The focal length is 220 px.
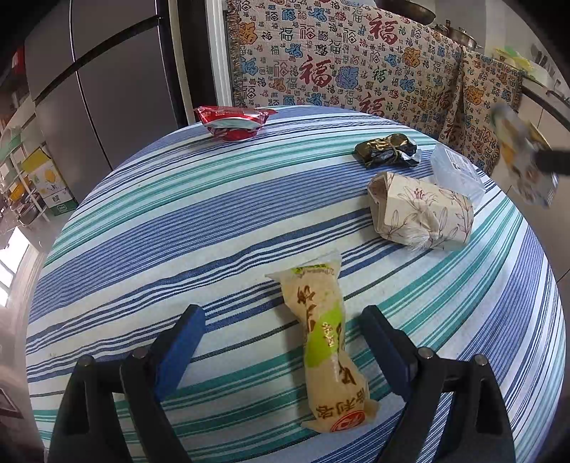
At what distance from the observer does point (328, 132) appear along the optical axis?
26.7 centimetres

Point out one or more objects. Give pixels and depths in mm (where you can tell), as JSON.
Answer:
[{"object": "grey fridge", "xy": [107, 78]}, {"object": "striped table", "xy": [178, 232], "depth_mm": 155}, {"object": "clear plastic box", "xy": [456, 171]}, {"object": "patterned cloth", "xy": [356, 61]}, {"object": "floral paper pack", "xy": [420, 210], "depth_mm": 124}, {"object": "dark crumpled foil wrapper", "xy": [388, 150], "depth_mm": 202}]

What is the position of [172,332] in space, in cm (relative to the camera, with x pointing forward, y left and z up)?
(8.2, 4.8, -3.8)

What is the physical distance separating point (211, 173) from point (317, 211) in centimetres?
11.5

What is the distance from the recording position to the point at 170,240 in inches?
5.88

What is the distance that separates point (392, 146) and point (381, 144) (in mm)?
13

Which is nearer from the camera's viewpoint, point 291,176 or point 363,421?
point 363,421

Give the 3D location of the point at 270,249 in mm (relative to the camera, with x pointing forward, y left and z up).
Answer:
(145, 7, -3)

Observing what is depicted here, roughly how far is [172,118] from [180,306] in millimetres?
792

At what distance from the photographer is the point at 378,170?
210 mm

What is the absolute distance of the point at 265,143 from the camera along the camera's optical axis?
0.799 feet

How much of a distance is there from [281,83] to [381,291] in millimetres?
779

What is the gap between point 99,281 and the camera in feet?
0.410

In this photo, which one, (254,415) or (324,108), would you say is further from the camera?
(324,108)

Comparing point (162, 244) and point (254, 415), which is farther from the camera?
point (162, 244)

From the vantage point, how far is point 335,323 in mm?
93

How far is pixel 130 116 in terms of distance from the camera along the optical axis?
0.577 m

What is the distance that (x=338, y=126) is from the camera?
11.18 inches
